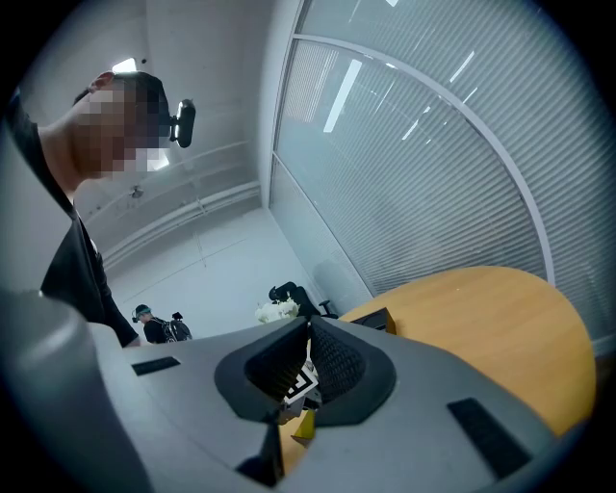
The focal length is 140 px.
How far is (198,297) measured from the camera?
1835 mm

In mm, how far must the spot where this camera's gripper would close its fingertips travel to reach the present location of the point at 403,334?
475

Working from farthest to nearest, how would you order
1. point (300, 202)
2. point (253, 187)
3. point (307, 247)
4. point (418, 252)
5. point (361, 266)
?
point (253, 187) > point (307, 247) > point (300, 202) > point (361, 266) > point (418, 252)

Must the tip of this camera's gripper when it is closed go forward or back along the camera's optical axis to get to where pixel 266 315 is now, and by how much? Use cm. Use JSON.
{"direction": "forward", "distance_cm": 33.8}

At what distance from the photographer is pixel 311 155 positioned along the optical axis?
3.291 feet

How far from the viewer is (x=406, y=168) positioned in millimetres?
534

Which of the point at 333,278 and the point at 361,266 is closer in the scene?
the point at 361,266

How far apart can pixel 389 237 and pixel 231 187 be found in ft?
9.425

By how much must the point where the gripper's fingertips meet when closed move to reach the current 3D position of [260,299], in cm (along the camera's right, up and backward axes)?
(-72.4, -78.6, -195.8)

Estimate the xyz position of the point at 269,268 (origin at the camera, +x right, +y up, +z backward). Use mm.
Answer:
(-636, -378, -2270)

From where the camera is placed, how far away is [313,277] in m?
2.034

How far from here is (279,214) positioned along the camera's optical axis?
208.5cm

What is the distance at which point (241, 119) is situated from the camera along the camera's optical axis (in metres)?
1.772

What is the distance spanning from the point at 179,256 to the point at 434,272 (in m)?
3.114

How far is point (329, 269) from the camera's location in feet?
4.986

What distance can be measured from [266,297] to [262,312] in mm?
1789

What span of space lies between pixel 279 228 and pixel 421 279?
6.785 feet

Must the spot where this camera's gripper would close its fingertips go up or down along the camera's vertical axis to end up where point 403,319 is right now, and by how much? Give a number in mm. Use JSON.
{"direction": "down", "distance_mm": 224}

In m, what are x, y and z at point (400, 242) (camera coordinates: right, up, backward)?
(0.510, 0.014, -0.725)

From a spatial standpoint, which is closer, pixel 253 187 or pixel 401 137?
pixel 401 137

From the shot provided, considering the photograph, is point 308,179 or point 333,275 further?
point 333,275

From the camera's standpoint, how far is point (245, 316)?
6.322 feet

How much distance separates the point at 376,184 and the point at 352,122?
35.9cm

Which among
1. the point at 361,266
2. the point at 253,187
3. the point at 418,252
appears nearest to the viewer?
the point at 418,252

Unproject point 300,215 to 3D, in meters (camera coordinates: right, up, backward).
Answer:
(-0.084, 0.316, -1.536)

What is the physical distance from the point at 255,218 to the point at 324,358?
2.716m

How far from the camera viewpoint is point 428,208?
52.9cm
